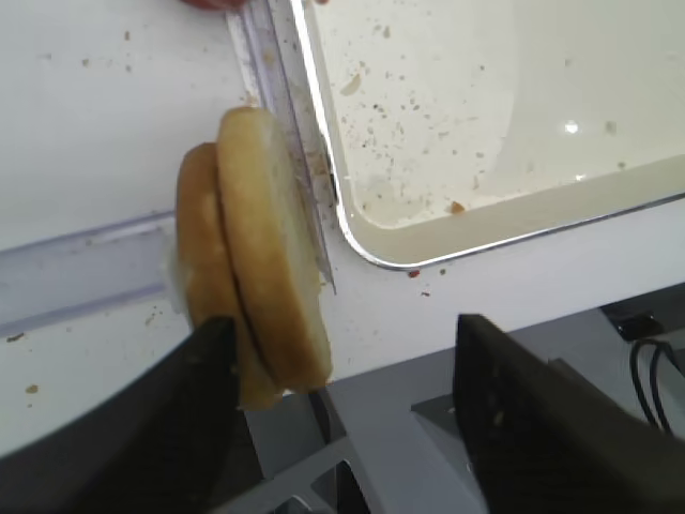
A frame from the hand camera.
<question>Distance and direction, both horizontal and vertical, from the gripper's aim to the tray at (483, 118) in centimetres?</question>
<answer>6.1 centimetres to the right / 3.3 centimetres up</answer>
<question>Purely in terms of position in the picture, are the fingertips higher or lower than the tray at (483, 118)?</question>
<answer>Lower</answer>
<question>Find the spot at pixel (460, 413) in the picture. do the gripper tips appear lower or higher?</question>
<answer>Higher</answer>
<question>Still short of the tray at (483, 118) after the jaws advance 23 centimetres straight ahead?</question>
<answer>No</answer>
